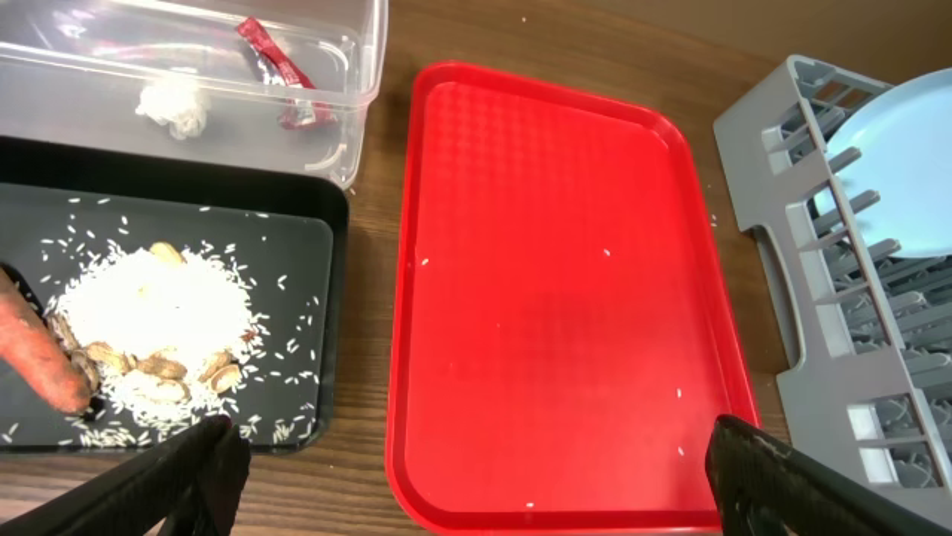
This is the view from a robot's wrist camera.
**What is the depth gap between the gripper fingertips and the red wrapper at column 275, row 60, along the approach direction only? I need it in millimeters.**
about 356 mm

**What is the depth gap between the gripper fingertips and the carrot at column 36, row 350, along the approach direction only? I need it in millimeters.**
about 146 mm

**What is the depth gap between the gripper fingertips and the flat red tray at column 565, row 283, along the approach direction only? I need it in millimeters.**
about 289 mm

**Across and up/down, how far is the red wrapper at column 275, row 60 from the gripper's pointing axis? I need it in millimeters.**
left by 165 mm, up by 53 mm

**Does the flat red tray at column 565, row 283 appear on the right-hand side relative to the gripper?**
yes

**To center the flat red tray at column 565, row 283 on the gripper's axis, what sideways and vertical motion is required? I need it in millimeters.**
right by 75 mm, down by 117 mm

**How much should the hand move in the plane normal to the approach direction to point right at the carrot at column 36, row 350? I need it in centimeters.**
left by 24.3 cm, down by 8.4 cm

